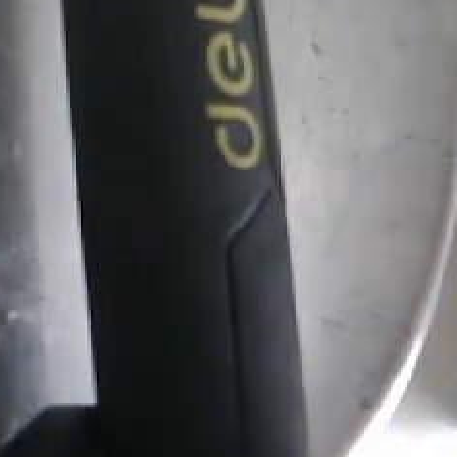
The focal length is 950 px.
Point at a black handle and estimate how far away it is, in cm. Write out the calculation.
Location: (181, 184)
Edges: (87, 273), (289, 254)
Size in pixels = sqrt((289 - 87)^2 + (273 - 254)^2) = 203 px
Actual size: about 2.3 cm
Distance = focal length * actual size / size in pixels = 950 * 2.3 / 203 = 10.8 cm
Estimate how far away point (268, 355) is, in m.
0.106
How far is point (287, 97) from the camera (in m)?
0.187
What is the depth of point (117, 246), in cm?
10.4
